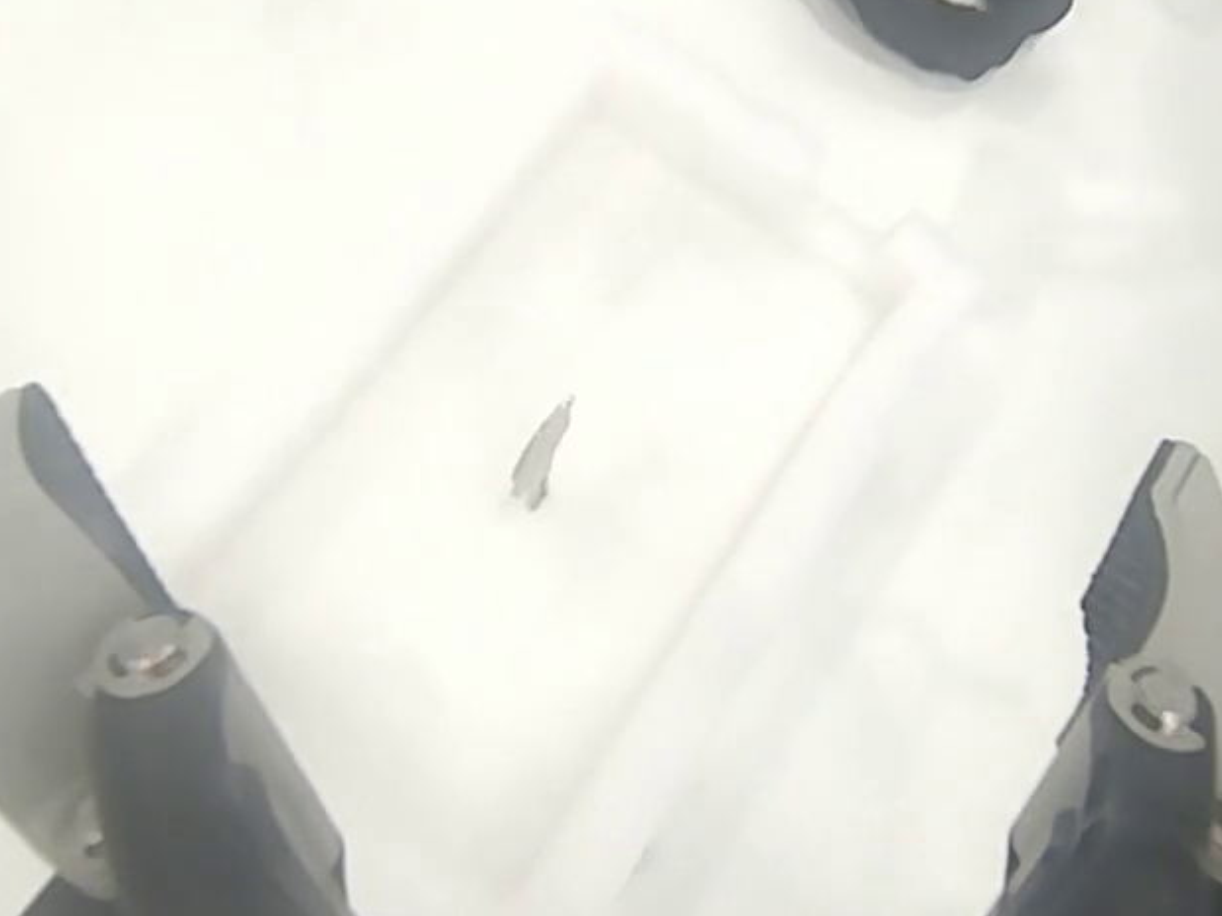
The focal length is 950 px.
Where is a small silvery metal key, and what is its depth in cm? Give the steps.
Pixel: (534, 462)
Edges: (523, 503), (553, 409)
Apparent size = √((553 − 523)² + (503 − 409)²) = 99 px
Real size ≈ 3.1 cm
Depth = focal length × real size ÷ apparent size = 950 × 3.1 ÷ 99 = 29.7 cm
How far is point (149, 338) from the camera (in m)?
0.299
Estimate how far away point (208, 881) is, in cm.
7.0
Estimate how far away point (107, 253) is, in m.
0.304
